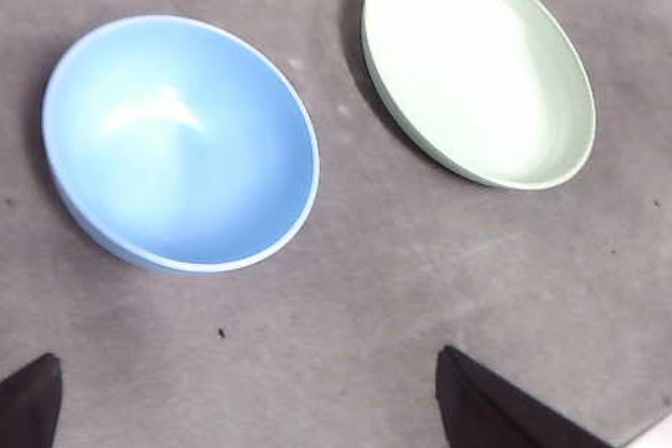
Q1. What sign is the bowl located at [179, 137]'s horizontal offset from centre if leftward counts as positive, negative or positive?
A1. Positive.

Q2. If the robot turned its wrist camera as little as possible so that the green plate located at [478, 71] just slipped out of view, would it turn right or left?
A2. Left.

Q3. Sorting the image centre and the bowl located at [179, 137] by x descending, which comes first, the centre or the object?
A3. The centre.

